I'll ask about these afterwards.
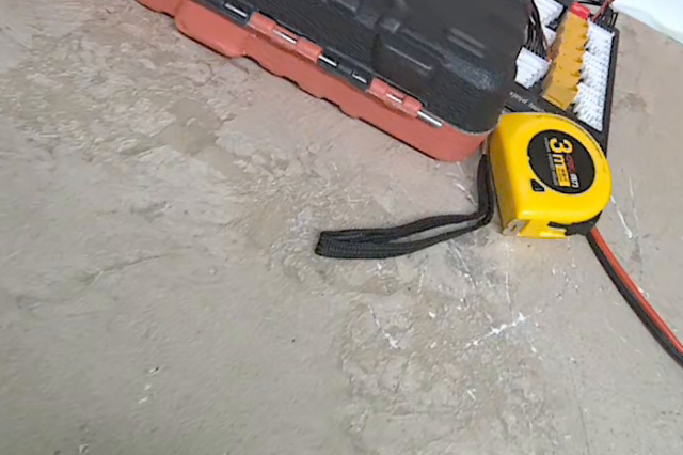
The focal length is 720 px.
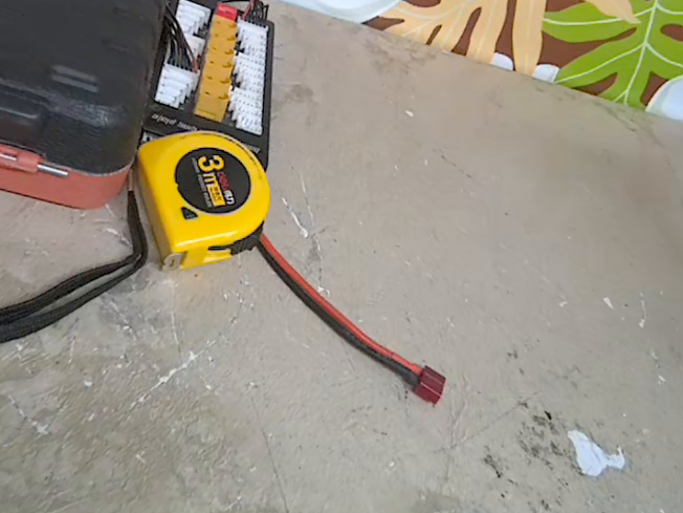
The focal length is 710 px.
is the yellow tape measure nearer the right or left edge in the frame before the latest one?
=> right
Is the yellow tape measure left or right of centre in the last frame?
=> left
